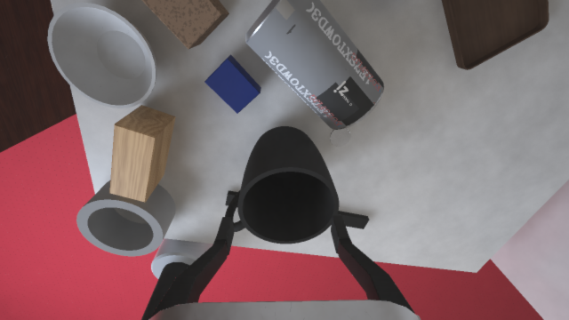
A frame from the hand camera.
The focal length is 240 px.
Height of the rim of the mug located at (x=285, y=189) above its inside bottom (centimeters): 10.0
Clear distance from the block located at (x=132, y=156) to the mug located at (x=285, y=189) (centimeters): 8.7
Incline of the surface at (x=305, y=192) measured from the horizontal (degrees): 85
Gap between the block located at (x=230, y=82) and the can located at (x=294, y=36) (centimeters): 2.5
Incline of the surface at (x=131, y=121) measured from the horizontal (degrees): 90
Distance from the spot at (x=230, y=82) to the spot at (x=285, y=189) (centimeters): 14.5
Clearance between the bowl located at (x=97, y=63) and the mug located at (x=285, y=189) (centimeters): 11.2
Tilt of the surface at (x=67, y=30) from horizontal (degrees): 67
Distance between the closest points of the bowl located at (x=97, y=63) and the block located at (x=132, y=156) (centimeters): 0.7
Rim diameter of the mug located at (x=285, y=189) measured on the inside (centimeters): 8.4
